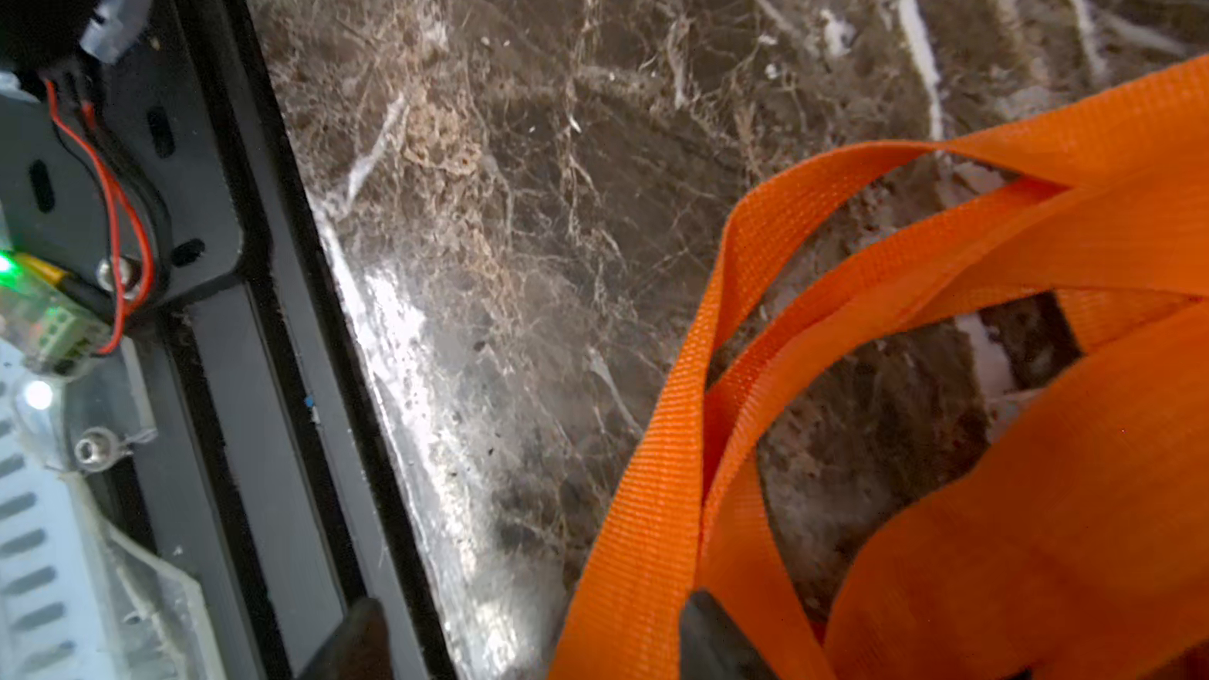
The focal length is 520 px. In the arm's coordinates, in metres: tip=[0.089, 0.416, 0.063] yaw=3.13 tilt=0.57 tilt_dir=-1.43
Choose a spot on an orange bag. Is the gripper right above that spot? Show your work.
Orange bag: at (1074, 507)
Where the gripper would land: (555, 539)
Gap right in the picture ~ 0.115 m
Gap up in the picture ~ 0.017 m
Picture right, in the arm's axes = (cos(yaw), sin(yaw)) = (cos(3.13), sin(3.13)) = (-1.000, 0.012)
Picture up, in the arm's axes = (-sin(yaw), cos(yaw)) = (-0.012, -1.000)
Move = gap right * picture right + gap up * picture up = 0.115 * (-1.000, 0.012) + 0.017 * (-0.012, -1.000) = (-0.115, -0.016) m
Target = tip + move = (0.089, 0.416) + (-0.115, -0.016) = (-0.026, 0.400) m
Distance to move = sqrt((-0.115)**2 + (-0.016)**2) = 0.116 m
Lined up (within 0.02 m)? 0.116 >= 0.02, so no
